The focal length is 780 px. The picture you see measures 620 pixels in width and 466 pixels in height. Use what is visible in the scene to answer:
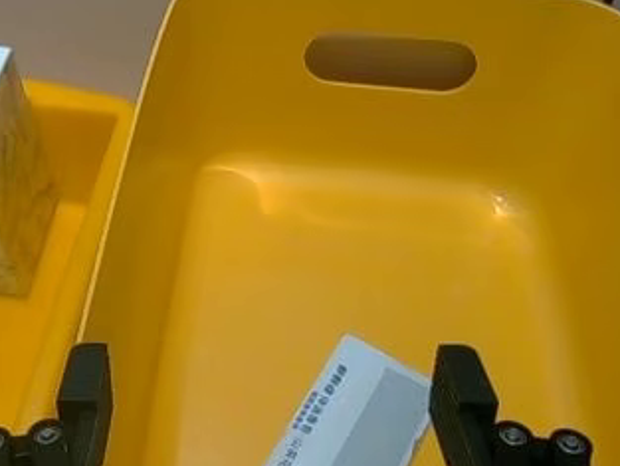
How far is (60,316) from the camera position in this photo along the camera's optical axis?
27.5cm

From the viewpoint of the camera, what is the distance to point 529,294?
15.48 inches

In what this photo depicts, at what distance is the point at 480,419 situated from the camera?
160 millimetres

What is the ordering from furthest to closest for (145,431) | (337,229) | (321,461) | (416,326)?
(337,229)
(416,326)
(145,431)
(321,461)

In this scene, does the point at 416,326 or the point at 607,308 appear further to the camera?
the point at 416,326

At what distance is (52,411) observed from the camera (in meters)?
0.256

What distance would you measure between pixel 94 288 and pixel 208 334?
13.3 centimetres

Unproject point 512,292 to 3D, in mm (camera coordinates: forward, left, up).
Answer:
(394, -98, -29)

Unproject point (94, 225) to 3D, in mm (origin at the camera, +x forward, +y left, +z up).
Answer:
(301, 85, 3)

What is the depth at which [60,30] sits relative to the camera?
0.384 meters

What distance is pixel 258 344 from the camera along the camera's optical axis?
361 mm

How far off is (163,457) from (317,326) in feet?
0.309

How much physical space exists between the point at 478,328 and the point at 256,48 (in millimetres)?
169

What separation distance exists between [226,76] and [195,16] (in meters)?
0.043

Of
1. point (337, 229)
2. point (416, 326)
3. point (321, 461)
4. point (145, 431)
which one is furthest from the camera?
point (337, 229)

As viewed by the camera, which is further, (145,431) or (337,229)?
(337,229)

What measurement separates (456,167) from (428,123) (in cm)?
3.3

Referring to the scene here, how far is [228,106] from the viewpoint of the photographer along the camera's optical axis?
39.0 centimetres

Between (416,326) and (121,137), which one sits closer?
(121,137)

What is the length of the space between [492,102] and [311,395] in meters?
0.210

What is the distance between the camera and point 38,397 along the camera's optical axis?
10.06 inches

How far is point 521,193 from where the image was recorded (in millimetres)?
417

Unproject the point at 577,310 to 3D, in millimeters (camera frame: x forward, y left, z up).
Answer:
(370, -121, -35)
